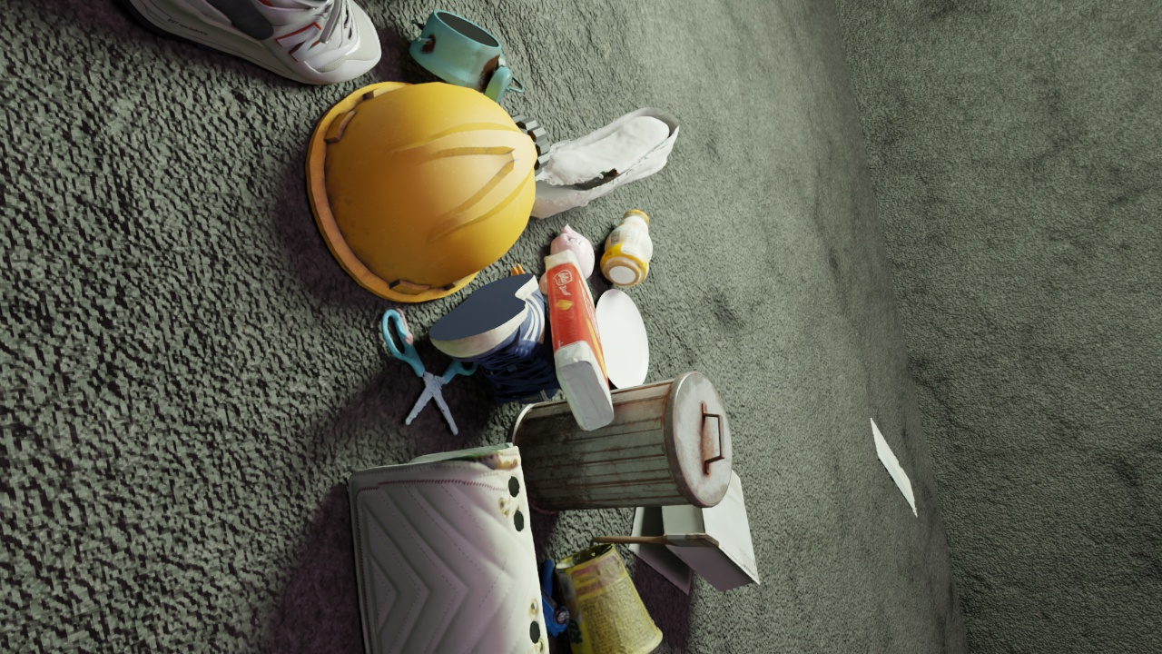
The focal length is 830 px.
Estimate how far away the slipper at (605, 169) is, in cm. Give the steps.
Edge pixels: (536, 188), (679, 129)
Actual size parallel to the image plane ≈ 18.5 cm
Size in pixels = √((679 − 536)² + (188 − 129)²) = 155 px
Depth = focal length × actual size ÷ size in pixels = 830 × 18.5 ÷ 155 = 99.1 cm
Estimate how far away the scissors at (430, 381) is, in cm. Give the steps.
Edge pixels: (387, 309), (456, 435)
Actual size parallel to the image plane ≈ 13.3 cm
Size in pixels = √((456 − 387)² + (435 − 309)²) = 144 px
Depth = focal length × actual size ÷ size in pixels = 830 × 13.3 ÷ 144 = 76.7 cm
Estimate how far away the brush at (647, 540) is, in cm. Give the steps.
Edge pixels: (593, 538), (717, 541)
Actual size parallel to the image plane ≈ 13.8 cm
Size in pixels = √((717 − 593)² + (541 − 538)²) = 124 px
Depth = focal length × actual size ÷ size in pixels = 830 × 13.8 ÷ 124 = 92.4 cm
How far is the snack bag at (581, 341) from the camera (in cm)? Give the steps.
Edge pixels: (557, 253), (591, 431)
Actual size parallel to the image plane ≈ 18.0 cm
Size in pixels = √((591 − 557)² + (431 − 253)²) = 181 px
Depth = focal length × actual size ÷ size in pixels = 830 × 18.0 ÷ 181 = 82.5 cm
